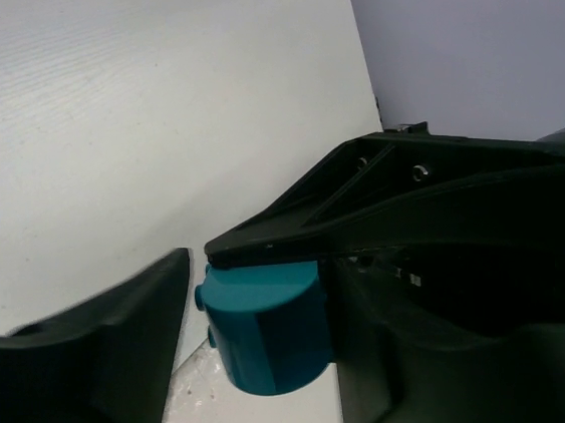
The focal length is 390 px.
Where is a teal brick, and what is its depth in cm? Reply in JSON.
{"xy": [266, 332], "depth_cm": 10.9}
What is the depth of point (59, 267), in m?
0.332
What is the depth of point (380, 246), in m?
0.117
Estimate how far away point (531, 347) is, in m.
0.037
